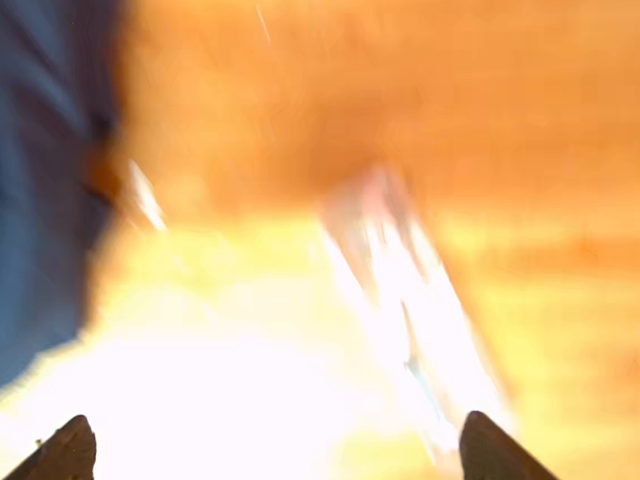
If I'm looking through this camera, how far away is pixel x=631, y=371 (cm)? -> 21.9
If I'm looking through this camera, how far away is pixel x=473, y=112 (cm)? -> 20.0
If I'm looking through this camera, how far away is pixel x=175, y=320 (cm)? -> 19.6
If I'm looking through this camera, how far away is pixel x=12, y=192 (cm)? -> 12.4
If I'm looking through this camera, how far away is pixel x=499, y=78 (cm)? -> 20.0
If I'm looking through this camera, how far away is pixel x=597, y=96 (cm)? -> 20.5
